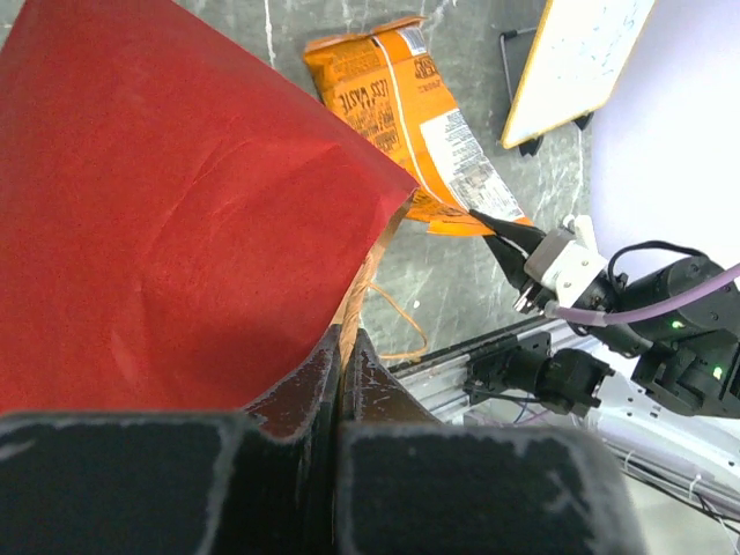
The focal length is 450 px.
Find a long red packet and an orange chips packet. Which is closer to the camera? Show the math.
Long red packet: at (193, 213), depth ≈ 15.8 cm
Orange chips packet: at (378, 80), depth ≈ 47.3 cm
Comparison: 15.8 < 47.3
Answer: long red packet
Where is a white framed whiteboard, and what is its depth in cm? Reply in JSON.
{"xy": [584, 37], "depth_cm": 57.6}
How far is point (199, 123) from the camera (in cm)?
16.6
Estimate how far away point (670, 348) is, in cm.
39.2
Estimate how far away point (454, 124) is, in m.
0.53
